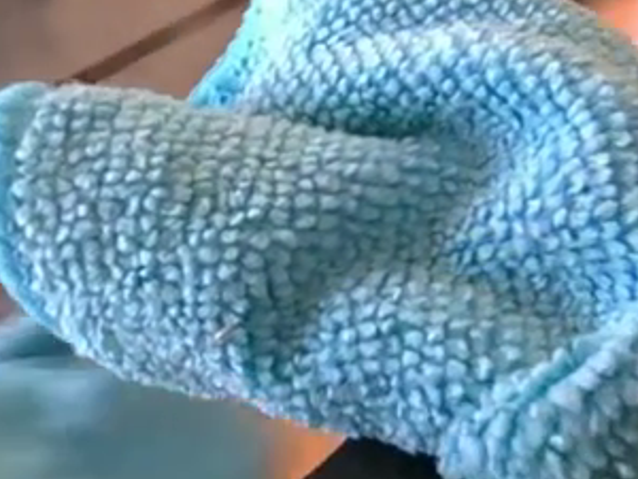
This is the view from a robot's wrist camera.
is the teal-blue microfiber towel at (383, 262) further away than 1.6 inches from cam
yes
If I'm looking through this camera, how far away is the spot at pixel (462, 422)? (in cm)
about 6.9 centimetres
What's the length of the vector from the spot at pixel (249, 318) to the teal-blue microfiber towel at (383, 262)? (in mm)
about 17 millimetres
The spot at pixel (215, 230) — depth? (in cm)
about 8.2 centimetres
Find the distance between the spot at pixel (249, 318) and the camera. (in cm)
about 8.1 centimetres
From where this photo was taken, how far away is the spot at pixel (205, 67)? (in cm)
about 190.5 centimetres
